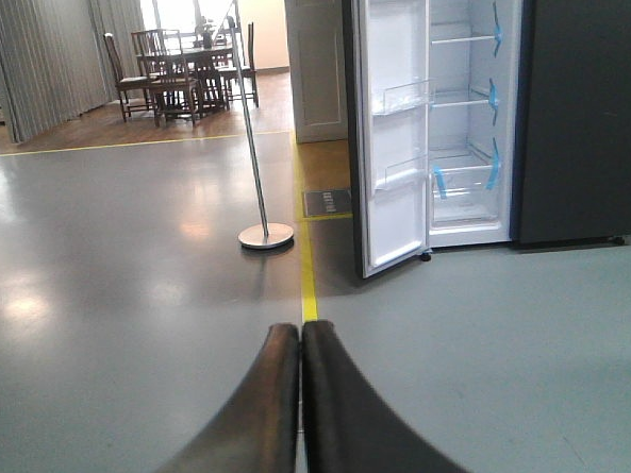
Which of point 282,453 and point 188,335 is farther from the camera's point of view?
point 188,335

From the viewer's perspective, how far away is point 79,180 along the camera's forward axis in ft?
13.137

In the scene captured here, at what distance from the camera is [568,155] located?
2051 millimetres

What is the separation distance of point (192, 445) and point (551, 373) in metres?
1.608

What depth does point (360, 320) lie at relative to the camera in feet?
5.946

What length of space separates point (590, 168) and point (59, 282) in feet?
7.407

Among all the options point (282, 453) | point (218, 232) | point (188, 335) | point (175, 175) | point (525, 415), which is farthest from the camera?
point (175, 175)

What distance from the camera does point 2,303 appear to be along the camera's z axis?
7.170 ft

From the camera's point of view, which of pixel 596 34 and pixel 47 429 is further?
pixel 596 34

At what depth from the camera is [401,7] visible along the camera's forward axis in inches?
67.97

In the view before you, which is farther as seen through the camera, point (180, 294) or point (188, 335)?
point (180, 294)

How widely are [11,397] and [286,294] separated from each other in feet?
3.126

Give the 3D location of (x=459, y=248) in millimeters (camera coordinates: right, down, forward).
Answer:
(611, 49, 2267)

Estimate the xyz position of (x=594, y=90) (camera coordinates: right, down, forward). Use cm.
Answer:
(102.2, -53.7, 195.7)

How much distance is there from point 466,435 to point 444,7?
1.818m

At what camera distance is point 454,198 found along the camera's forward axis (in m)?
2.228

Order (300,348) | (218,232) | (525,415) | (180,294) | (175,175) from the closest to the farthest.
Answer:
(300,348), (525,415), (180,294), (218,232), (175,175)

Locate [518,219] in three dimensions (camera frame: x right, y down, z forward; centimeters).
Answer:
(82.5, -7.0, 217.5)

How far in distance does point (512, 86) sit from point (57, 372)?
6.225 ft

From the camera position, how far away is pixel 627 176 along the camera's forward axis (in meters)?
2.095

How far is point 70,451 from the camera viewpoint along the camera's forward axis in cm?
136.2

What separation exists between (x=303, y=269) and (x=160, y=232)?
0.982 m

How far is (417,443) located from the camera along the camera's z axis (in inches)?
2.83
